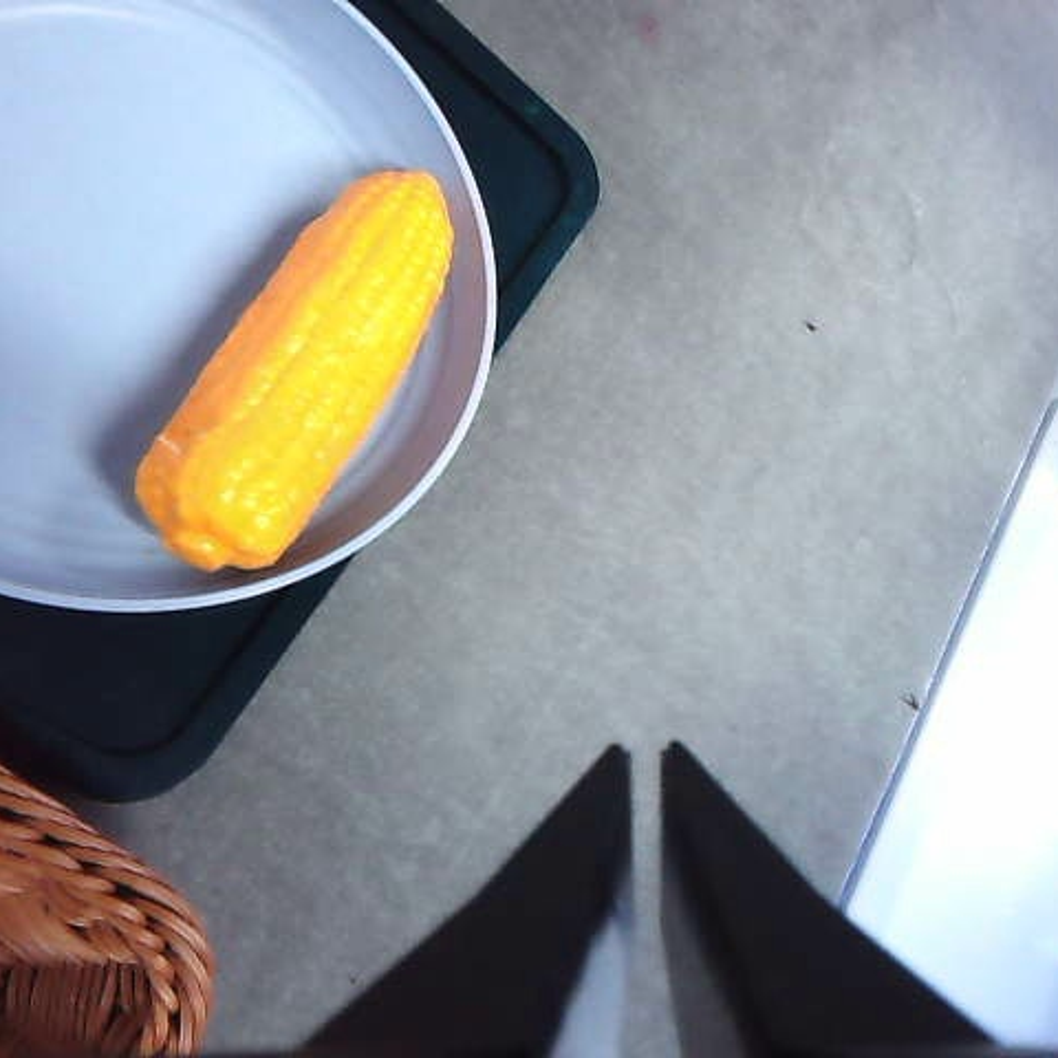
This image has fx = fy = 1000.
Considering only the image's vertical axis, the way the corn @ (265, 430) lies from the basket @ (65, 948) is up.
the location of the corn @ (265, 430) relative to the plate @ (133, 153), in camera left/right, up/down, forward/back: 5.3 centimeters to the right, 8.7 centimeters down and 3.7 centimeters back
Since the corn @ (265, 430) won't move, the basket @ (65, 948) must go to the right in the image to meet it.
